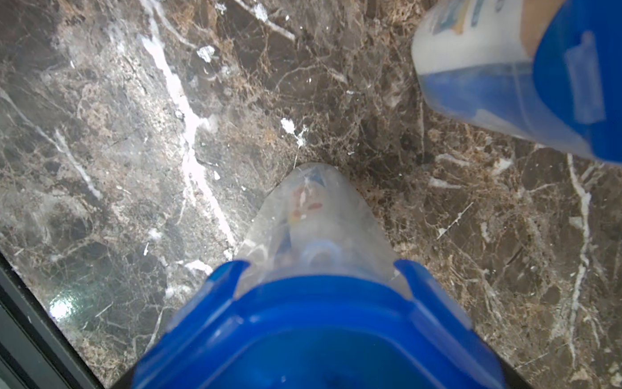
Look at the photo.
Prompt: Please report the distance between the lens and pixel 28,75.
Response: 182 mm

Prompt: By what amount is pixel 585,309 deeper than pixel 392,122?
Response: 46 mm

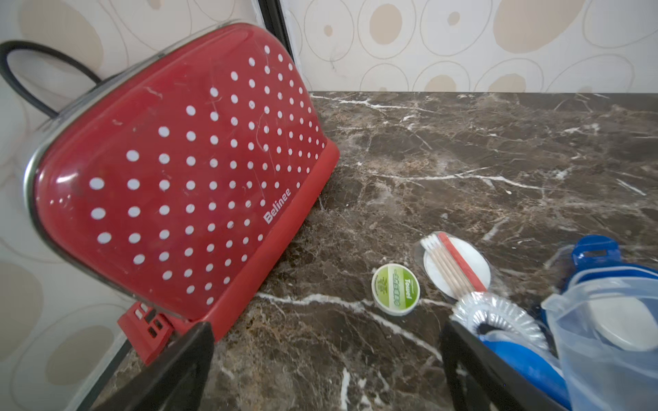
Prompt: Please report the distance between the lens and pixel 243,234.
Response: 219 mm

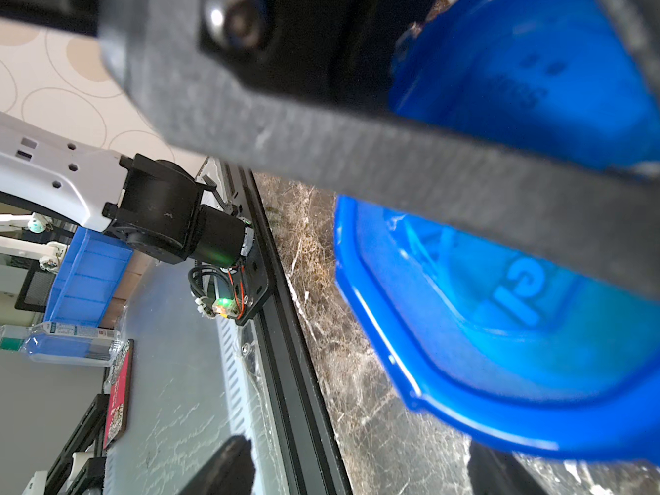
Prompt: Please report the distance between the lens and pixel 370,431.
Response: 231 mm

